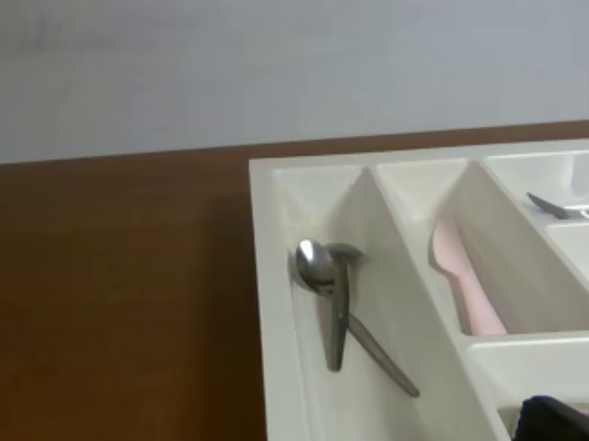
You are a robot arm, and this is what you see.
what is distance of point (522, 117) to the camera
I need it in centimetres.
around 66.7 centimetres
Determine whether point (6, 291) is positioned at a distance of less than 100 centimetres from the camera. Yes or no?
yes
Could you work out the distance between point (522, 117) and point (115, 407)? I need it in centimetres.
around 53.8 centimetres
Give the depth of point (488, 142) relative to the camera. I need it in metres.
around 0.631 metres
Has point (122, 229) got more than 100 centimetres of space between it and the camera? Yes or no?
no
